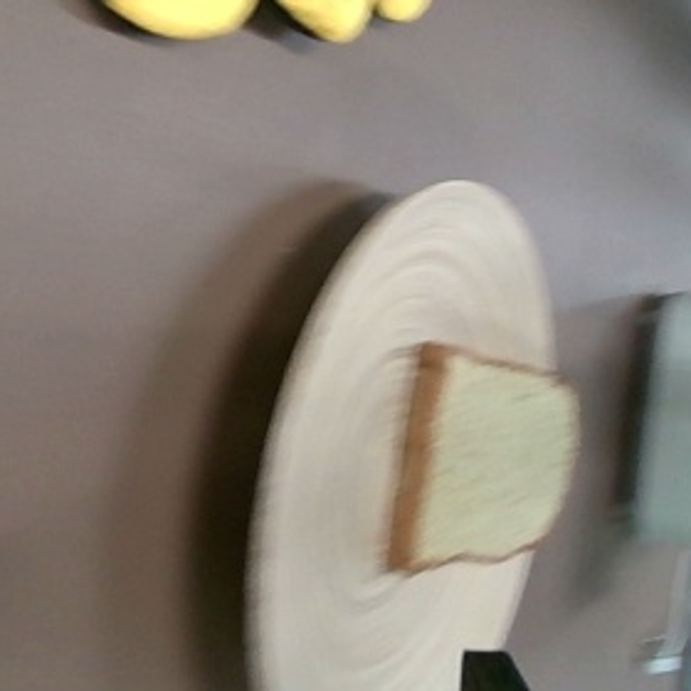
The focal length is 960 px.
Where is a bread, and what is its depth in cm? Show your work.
Location: (494, 425)
Opposite edges: (473, 558), (503, 363)
Size in pixels = √((503 - 473)² + (558 - 363)²) = 197 px
Real size ≈ 10.5 cm
Distance = focal length · real size / size in pixels = 960 · 10.5 / 197 = 51.2 cm
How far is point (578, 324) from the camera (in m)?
0.757
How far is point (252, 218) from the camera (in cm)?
37.2
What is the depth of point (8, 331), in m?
0.277
